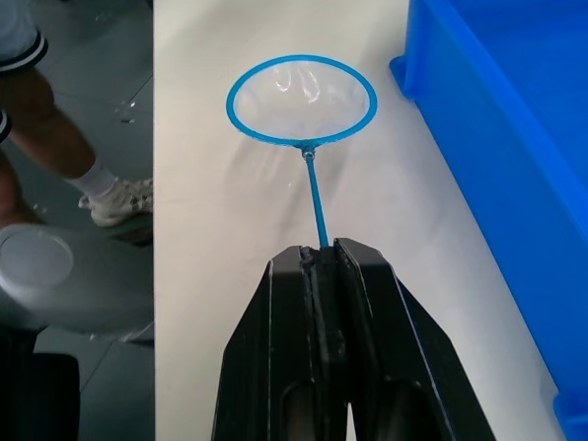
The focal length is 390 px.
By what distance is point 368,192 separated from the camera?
0.809 ft

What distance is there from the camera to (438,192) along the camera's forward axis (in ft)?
0.788

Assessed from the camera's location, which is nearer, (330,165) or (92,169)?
(330,165)

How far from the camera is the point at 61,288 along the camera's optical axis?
330 mm

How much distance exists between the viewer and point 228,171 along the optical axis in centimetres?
27.2

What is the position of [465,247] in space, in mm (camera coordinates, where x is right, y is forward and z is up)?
(98, 220, -15)

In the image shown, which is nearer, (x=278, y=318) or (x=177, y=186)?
(x=278, y=318)

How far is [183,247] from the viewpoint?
24.6 centimetres

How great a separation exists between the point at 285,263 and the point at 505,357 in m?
0.165

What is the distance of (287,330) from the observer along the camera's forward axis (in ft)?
0.202

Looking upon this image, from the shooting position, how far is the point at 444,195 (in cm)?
23.8

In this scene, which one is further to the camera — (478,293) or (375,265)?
(478,293)

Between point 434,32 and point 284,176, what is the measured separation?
0.124m

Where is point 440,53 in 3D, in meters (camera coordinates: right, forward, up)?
(0.083, 0.218, 0.095)

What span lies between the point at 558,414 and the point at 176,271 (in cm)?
21.0

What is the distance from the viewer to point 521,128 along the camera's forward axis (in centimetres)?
15.8

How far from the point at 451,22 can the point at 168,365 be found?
0.235 metres
